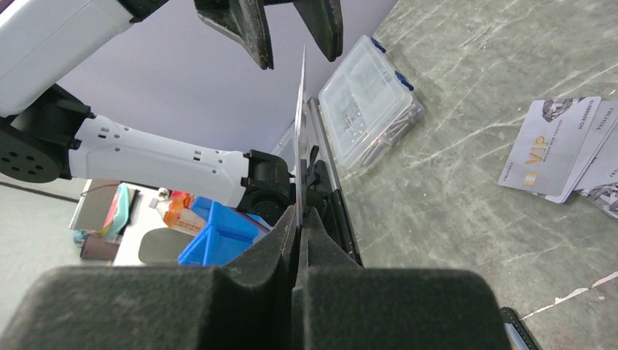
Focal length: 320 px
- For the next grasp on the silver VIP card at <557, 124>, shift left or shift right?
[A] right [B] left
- [A] right
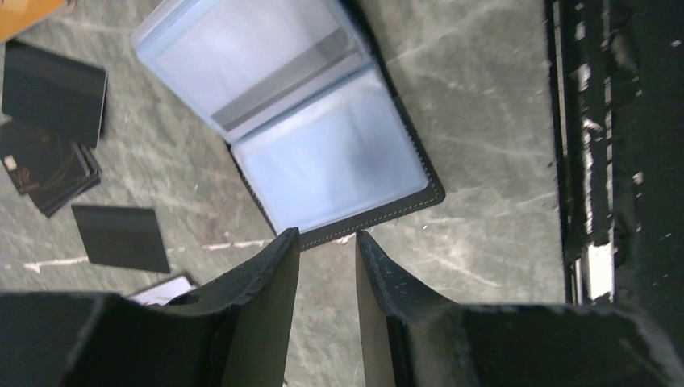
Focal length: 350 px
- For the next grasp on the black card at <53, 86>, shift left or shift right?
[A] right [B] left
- [B] left
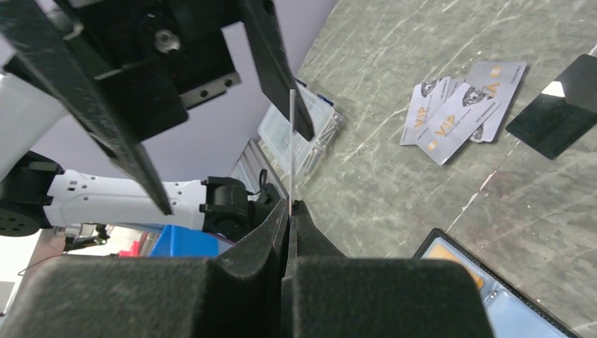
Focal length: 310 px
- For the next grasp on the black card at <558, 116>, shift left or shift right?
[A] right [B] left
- [A] right
